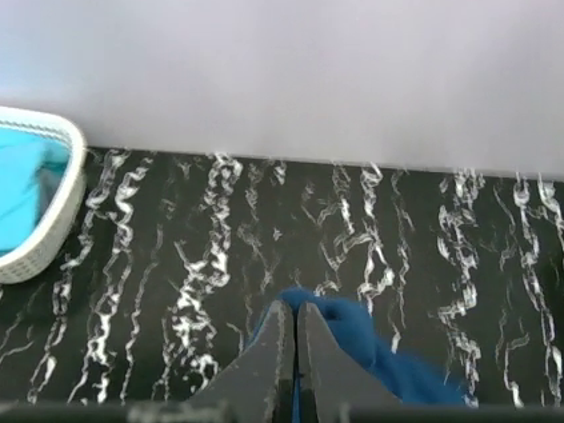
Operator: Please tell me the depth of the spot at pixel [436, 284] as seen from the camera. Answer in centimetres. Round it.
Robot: 66 cm
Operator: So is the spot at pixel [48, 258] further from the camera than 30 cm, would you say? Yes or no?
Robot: yes
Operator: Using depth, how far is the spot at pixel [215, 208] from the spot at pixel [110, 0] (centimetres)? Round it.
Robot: 29 cm
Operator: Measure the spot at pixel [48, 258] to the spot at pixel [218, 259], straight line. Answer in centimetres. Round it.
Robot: 21 cm
